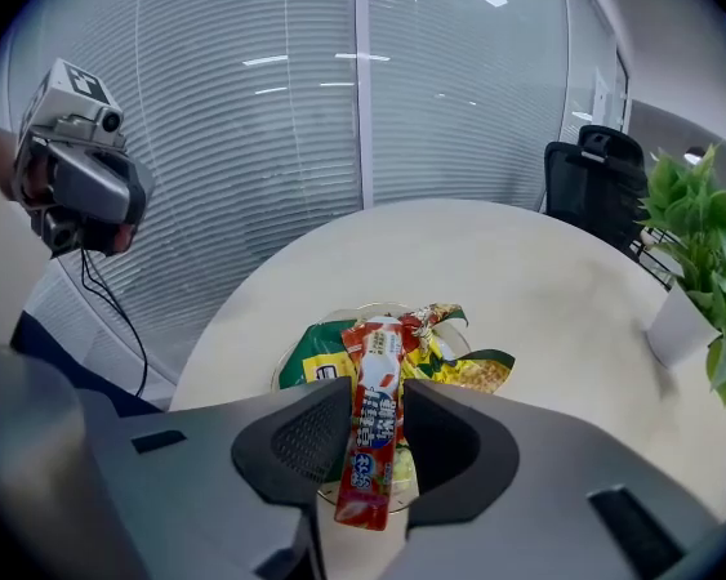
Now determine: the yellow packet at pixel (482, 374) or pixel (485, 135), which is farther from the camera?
Pixel (485, 135) is more distant.

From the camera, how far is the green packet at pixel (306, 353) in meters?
I'd estimate 0.143 metres.

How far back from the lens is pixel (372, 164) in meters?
0.476 metres or so.

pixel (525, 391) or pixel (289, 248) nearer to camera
The nearer one is pixel (525, 391).

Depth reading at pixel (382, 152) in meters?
Looks like 0.470 metres.

